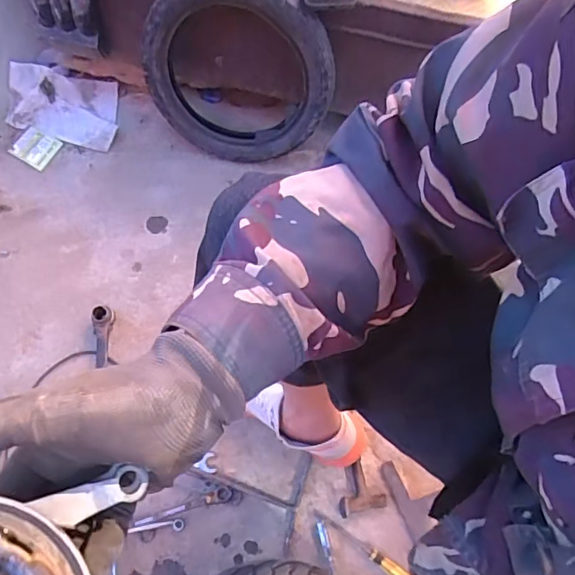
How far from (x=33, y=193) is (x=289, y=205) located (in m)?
0.848

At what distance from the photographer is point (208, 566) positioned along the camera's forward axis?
0.754 metres

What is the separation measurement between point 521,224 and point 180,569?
71.5 cm

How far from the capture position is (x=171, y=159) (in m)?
1.047

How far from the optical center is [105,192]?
102.3cm

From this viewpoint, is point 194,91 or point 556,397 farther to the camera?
point 194,91

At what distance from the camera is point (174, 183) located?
1.031 m

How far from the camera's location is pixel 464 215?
336 mm

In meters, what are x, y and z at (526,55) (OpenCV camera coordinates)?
(0.125, -0.123, 0.285)

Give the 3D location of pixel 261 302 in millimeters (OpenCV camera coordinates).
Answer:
(-16, 9, 300)

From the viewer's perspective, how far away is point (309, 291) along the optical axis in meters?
0.325

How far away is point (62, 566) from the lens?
0.234 metres

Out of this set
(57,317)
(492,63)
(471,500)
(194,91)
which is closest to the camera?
(492,63)

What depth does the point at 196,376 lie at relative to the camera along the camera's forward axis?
0.269 meters

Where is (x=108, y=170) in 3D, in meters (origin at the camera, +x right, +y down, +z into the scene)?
(-0.380, -0.247, 1.044)

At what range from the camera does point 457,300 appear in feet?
1.395

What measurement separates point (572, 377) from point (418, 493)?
0.591m

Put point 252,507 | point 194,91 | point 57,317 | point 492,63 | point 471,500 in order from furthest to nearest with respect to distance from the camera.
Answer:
1. point 194,91
2. point 57,317
3. point 252,507
4. point 471,500
5. point 492,63

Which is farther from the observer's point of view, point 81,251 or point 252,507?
point 81,251

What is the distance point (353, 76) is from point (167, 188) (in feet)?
1.359

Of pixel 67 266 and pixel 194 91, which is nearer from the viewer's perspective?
pixel 67 266

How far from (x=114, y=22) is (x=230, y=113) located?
292 mm

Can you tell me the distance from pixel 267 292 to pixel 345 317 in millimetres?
70
